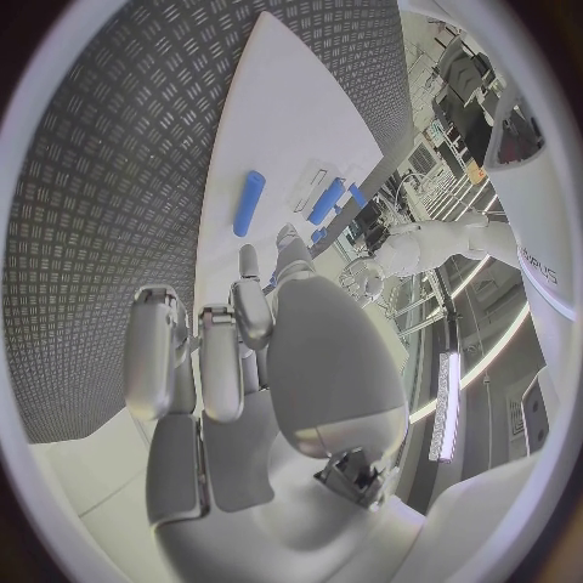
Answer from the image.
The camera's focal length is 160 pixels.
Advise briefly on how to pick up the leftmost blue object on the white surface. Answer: Grip it gently around its middle, across its long sides
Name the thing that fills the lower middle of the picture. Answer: A grey robotic hand
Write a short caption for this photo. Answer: Robot hand reaching over a white tabletop
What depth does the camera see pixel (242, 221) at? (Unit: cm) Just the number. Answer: 13.4
